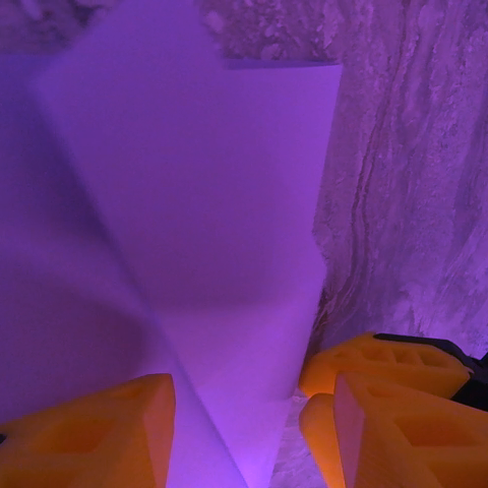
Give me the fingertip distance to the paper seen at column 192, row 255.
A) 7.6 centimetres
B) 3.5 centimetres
B)
